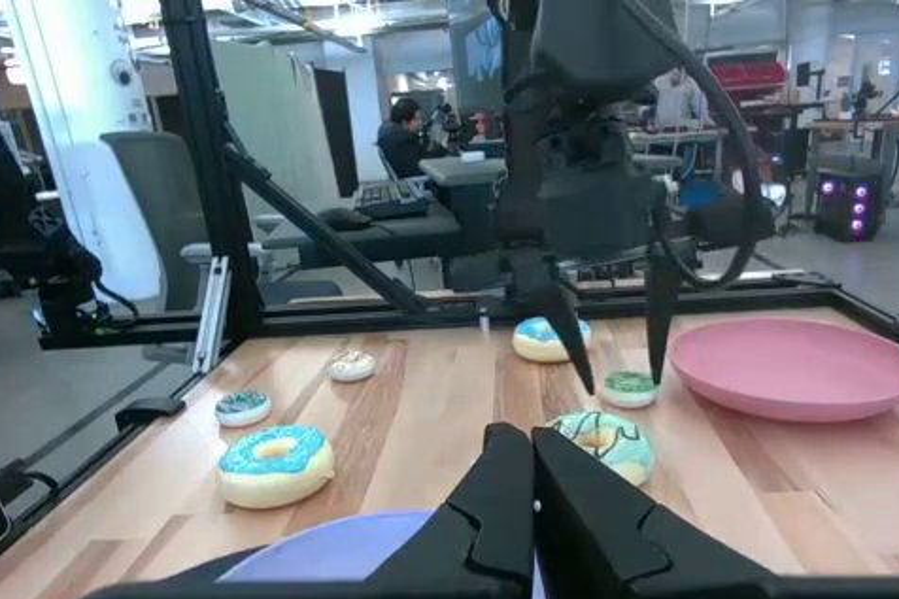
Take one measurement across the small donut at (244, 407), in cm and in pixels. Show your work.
True size ≈ 4.6 cm
Edges: (216, 408), (269, 408)
Size in the image = 269 − 216 = 53 px
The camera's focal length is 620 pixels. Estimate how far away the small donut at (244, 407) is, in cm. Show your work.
Depth = focal length × true size ÷ size in the image = 620 × 4.6 ÷ 53 = 53.8 cm
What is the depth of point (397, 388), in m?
0.597
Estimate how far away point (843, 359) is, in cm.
54.6
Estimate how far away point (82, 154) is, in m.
2.272
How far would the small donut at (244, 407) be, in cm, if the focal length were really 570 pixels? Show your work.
Depth = focal length × true size ÷ size in the image = 570 × 4.6 ÷ 53 = 49.5 cm
